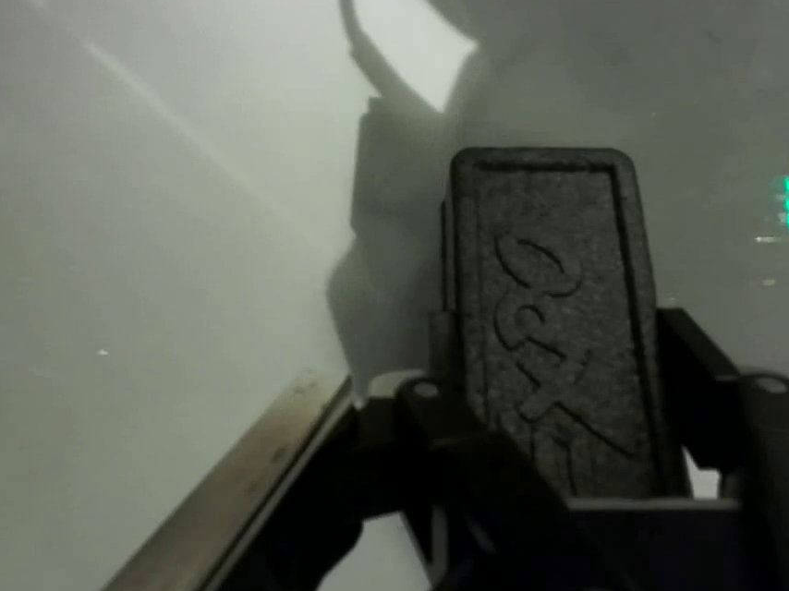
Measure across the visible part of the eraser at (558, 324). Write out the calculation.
Actual size ≈ 4.7 cm
Endpoints: (454, 342), (655, 308)
Size in pixels = √((655 − 454)² + (342 − 308)²) = 204 px
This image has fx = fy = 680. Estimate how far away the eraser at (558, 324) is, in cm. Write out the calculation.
Distance from the camera = focal length × actual size / size in pixels = 680 × 4.7 / 204 = 15.7 cm
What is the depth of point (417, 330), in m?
0.204
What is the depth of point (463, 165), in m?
0.170
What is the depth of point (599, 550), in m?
0.077
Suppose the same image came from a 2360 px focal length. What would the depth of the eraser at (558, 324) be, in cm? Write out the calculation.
Distance from the camera = focal length × actual size / size in pixels = 2360 × 4.7 / 204 = 54.4 cm
